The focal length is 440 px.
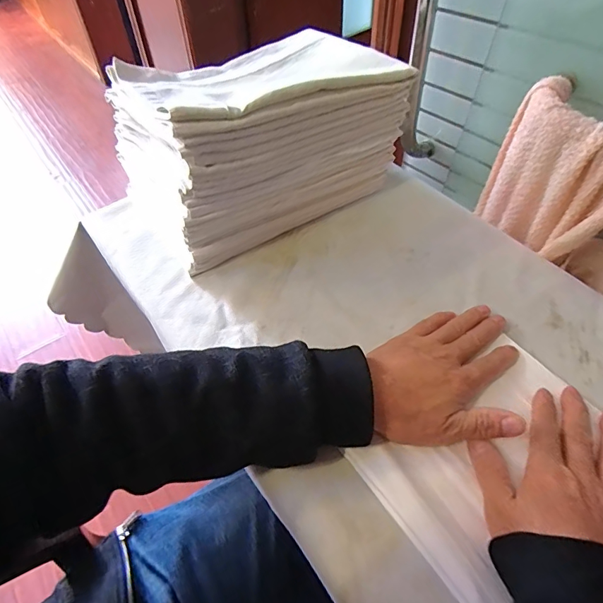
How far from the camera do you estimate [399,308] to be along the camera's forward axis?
1.458ft

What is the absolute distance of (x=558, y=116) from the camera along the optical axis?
43.8cm

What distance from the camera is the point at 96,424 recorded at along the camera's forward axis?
28.2cm

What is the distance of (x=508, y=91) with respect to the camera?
1.885 feet

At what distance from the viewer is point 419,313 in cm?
44.0

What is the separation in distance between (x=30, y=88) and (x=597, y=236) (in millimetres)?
2705

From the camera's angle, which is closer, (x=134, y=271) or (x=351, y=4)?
(x=134, y=271)

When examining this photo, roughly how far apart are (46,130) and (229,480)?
2069 mm

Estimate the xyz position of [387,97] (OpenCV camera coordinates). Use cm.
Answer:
(9.2, -21.9, 46.8)

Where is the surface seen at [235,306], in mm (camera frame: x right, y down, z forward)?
(-68, 5, 454)

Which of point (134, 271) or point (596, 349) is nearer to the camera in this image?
point (596, 349)

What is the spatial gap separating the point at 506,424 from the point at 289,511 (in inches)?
6.98

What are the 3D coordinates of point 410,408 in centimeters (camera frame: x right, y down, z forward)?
(8.2, 8.0, 33.2)

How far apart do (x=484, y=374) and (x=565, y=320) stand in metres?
0.140

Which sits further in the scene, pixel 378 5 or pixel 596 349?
pixel 378 5

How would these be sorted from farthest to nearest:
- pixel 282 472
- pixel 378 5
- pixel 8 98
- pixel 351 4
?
pixel 8 98 → pixel 351 4 → pixel 378 5 → pixel 282 472

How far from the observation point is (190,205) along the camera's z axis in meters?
0.416

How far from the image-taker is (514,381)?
387 millimetres

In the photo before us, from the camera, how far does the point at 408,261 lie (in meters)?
0.489

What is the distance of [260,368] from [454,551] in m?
0.185

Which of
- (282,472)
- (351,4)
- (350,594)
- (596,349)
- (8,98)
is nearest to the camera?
(350,594)

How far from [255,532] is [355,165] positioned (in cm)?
45.1

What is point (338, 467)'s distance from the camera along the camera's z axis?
34.8 cm
